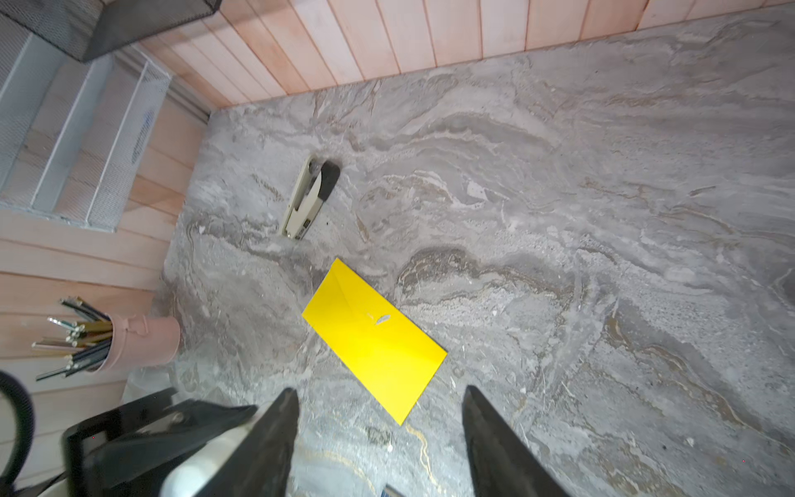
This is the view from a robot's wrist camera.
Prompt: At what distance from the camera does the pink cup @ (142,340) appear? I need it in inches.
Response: about 20.2 inches

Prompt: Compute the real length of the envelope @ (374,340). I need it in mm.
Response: about 219 millimeters

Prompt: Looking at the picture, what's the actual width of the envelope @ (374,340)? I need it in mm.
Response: about 110 millimeters

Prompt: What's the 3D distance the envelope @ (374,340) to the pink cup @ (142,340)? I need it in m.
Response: about 0.442 meters

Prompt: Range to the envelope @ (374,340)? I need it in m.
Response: about 0.408 meters

